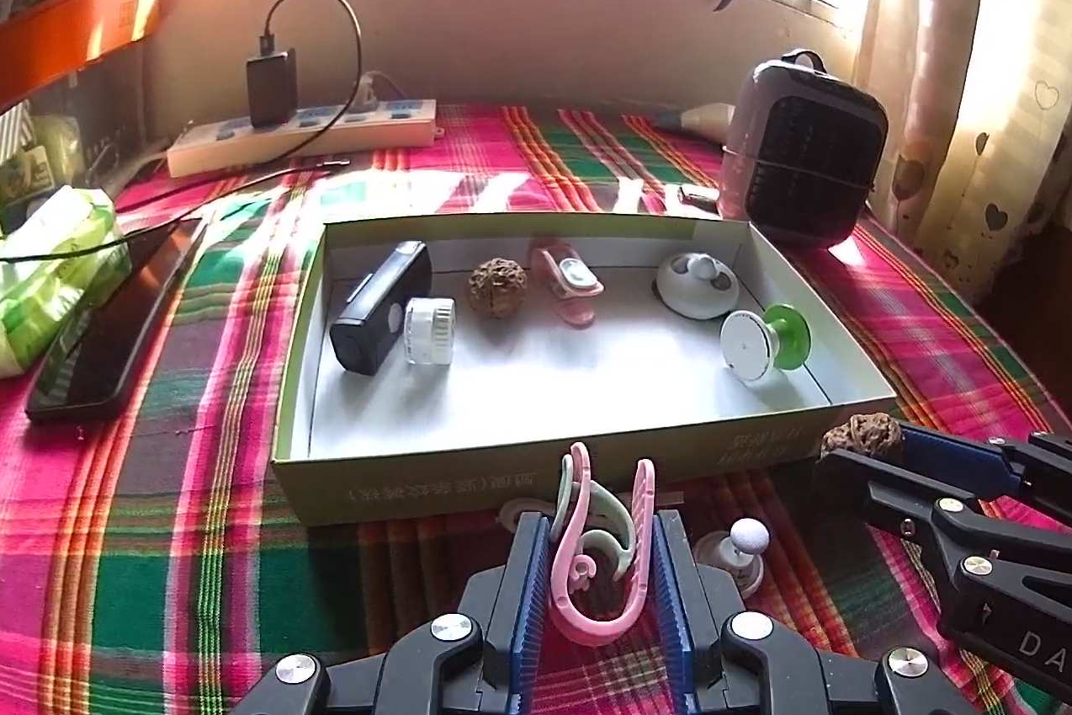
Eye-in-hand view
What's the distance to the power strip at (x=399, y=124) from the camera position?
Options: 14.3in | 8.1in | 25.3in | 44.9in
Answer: 14.3in
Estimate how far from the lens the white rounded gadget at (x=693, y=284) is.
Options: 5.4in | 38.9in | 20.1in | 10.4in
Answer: 10.4in
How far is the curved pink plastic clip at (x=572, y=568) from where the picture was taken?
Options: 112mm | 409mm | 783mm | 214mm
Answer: 112mm
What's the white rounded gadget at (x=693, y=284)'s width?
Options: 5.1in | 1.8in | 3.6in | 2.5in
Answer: 1.8in
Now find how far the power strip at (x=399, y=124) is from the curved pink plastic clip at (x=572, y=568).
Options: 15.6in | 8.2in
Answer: 15.6in
